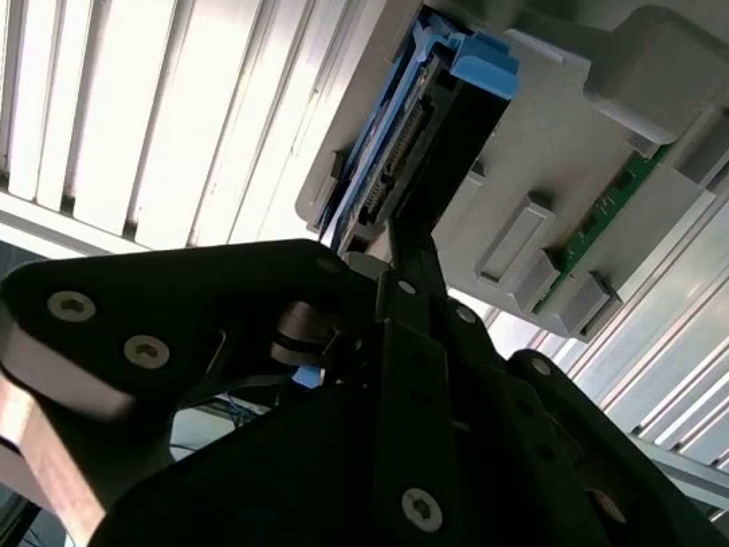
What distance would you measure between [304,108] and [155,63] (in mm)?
82

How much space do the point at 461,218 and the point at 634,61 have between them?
173 millimetres

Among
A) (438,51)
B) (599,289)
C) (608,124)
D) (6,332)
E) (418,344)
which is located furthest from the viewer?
(599,289)

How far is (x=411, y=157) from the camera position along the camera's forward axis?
0.15 metres

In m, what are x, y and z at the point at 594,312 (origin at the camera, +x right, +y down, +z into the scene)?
(0.138, 0.023, 0.318)

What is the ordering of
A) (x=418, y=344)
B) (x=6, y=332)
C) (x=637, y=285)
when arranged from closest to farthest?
(x=6, y=332) → (x=418, y=344) → (x=637, y=285)

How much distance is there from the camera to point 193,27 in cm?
27.6

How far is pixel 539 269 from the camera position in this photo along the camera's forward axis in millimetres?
321

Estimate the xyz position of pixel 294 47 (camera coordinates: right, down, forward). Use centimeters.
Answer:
(-3.6, -11.8, 28.0)

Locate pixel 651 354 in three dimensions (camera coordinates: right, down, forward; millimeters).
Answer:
(201, 56, 369)

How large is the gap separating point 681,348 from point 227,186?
0.32 metres

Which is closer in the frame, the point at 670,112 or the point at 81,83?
the point at 670,112

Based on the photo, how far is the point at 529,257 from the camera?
0.33m

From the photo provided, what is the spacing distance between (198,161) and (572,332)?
24.8cm

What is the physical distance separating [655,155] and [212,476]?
27.9 cm

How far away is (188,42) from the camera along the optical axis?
0.917 ft

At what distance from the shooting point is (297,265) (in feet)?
0.36

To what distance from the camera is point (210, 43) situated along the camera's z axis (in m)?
0.28

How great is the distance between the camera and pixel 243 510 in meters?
0.06

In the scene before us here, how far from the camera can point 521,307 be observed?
0.32 metres

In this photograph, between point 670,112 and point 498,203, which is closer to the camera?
point 670,112

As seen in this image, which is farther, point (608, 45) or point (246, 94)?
point (246, 94)

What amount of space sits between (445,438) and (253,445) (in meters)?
0.03
